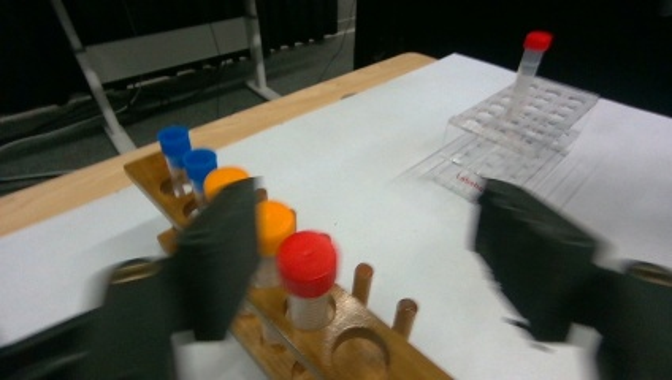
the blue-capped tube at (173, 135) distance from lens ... 19.0 cm.
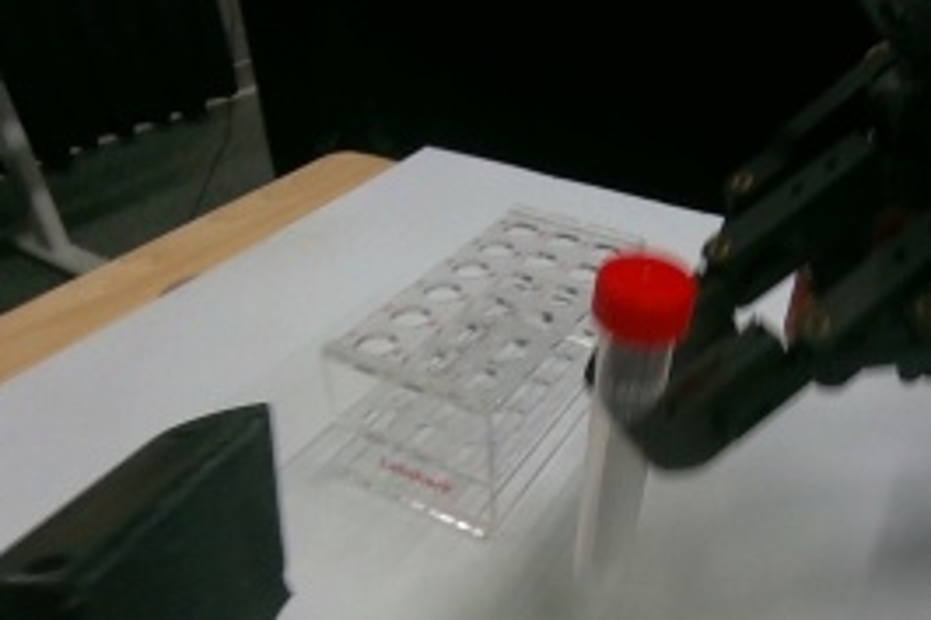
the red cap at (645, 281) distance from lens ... 16.0 cm.
